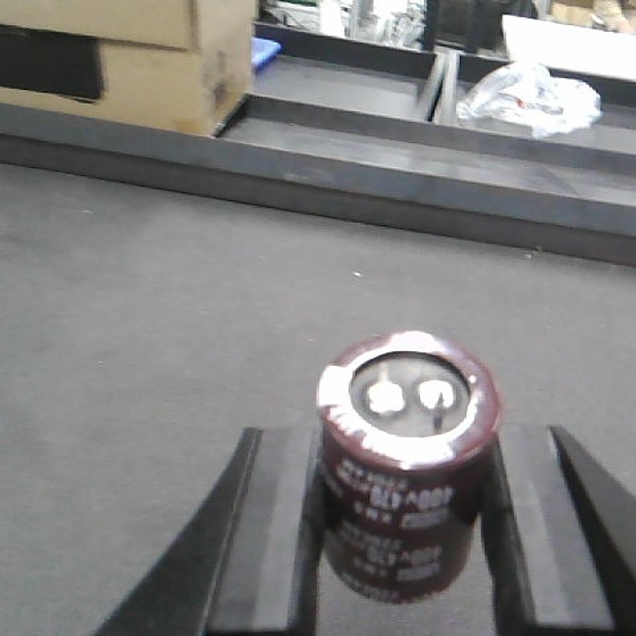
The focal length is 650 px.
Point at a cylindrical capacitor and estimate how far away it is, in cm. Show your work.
Position in the image: (406, 439)
Opposite edges: (322, 471), (493, 463)
Size in pixels = √((493 − 322)² + (471 − 463)²) = 171 px
True size ≈ 2.8 cm
Distance from the camera = focal length × true size ÷ size in pixels = 650 × 2.8 ÷ 171 = 10.6 cm
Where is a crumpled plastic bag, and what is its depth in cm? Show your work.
Position in the image: (529, 97)
Opposite edges: (472, 87), (602, 113)
Size in pixels = √((602 − 472)² + (113 − 87)²) = 133 px
True size ≈ 30.1 cm
Distance from the camera = focal length × true size ÷ size in pixels = 650 × 30.1 ÷ 133 = 147.1 cm
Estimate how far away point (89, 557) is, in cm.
40.5
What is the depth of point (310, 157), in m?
0.78
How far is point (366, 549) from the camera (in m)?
0.12
